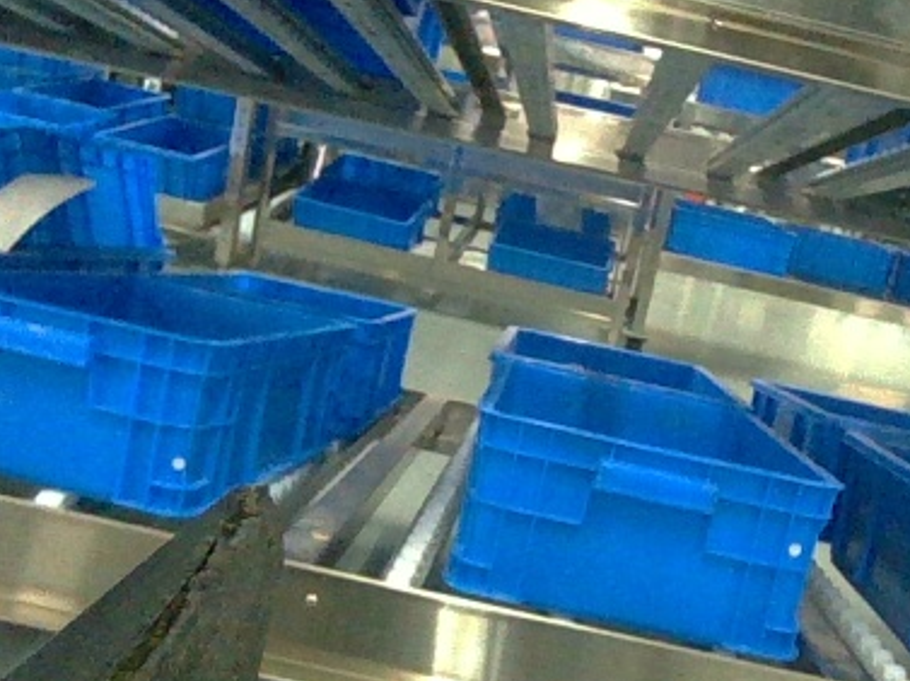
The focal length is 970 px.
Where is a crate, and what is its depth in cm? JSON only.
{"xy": [638, 505], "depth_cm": 82.0}
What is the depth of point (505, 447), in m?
0.813
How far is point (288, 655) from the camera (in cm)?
79.4
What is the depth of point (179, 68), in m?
1.589
